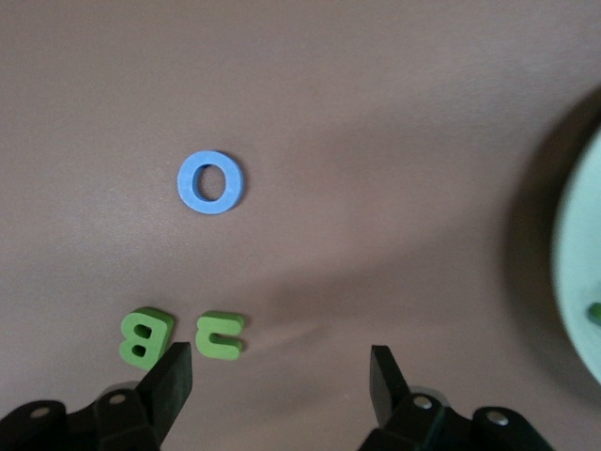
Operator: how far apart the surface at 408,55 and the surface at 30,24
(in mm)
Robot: roughly 192 mm
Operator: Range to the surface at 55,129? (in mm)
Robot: roughly 191 mm
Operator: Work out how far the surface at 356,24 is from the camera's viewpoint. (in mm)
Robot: roughly 178 mm
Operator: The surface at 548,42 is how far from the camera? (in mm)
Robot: roughly 175 mm
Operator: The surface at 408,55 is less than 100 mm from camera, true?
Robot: no
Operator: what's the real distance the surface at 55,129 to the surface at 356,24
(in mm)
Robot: roughly 165 mm
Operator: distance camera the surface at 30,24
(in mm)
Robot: roughly 184 mm
